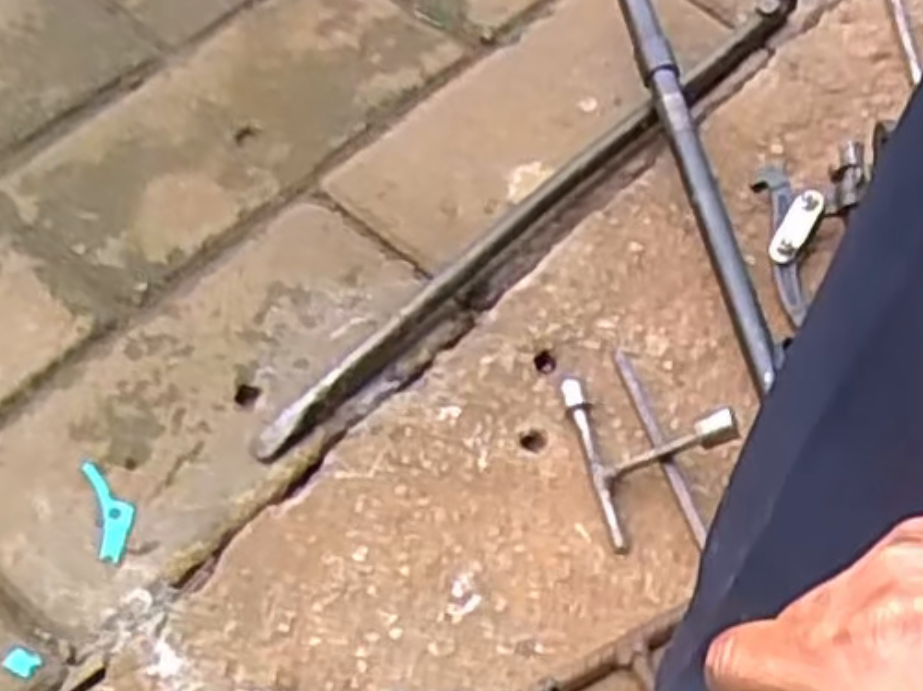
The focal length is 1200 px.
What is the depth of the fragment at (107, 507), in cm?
64.3
